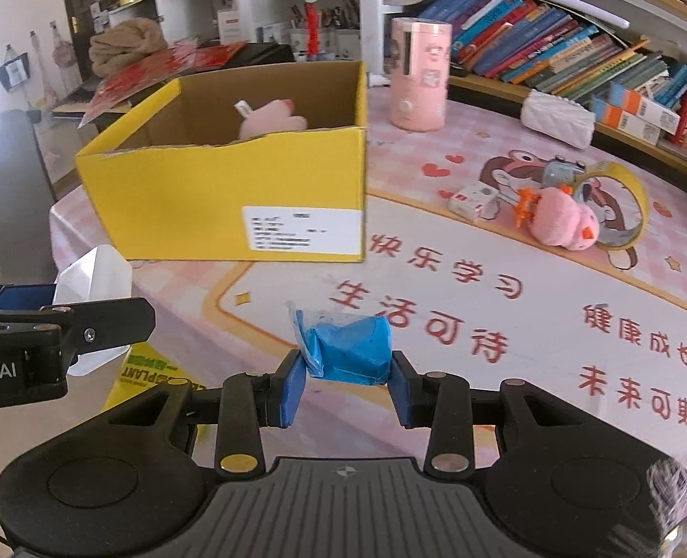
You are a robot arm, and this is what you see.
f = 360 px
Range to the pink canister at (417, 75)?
41.4 cm.
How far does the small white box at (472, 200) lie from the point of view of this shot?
32.8 cm.
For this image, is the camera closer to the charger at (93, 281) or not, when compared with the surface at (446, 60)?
Yes.
